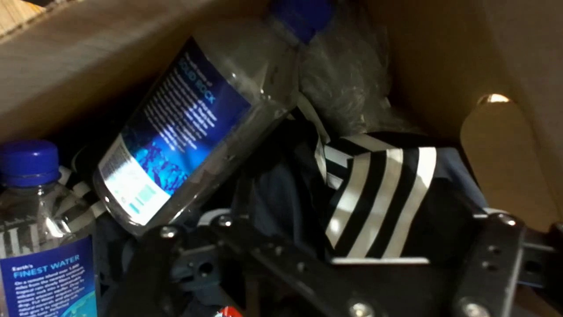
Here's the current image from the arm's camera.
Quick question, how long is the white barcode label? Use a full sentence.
The estimate for the length of the white barcode label is 4.7cm.
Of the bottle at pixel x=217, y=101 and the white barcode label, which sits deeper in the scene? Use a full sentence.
Between the bottle at pixel x=217, y=101 and the white barcode label, the one lying at greater depth is the white barcode label.
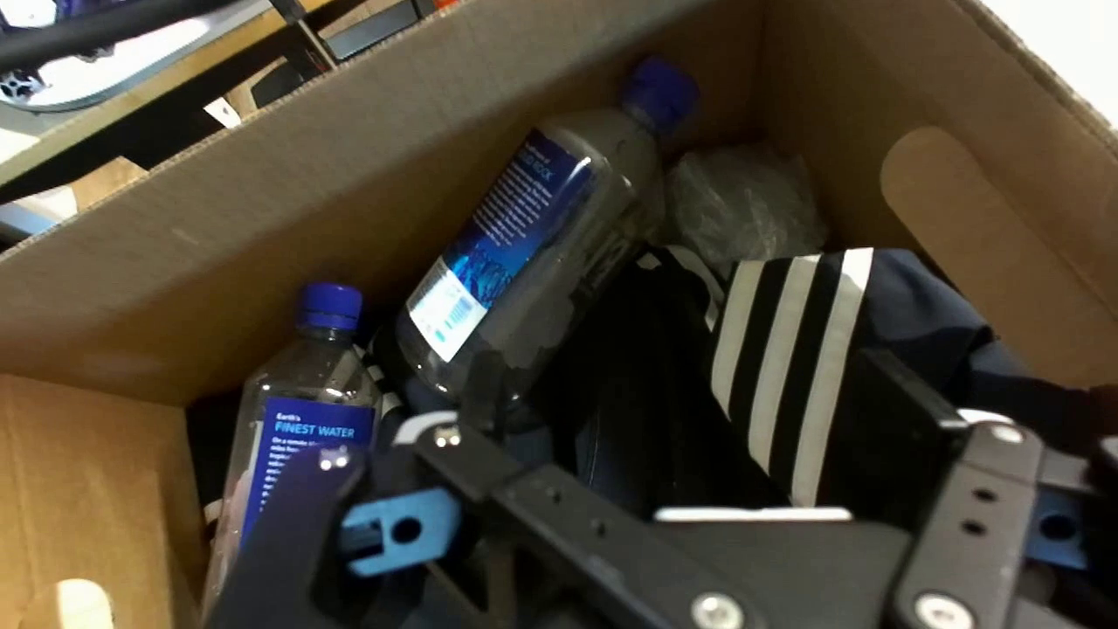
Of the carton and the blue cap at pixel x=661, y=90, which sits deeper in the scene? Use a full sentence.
Between the carton and the blue cap at pixel x=661, y=90, the one lying at greater depth is the blue cap.
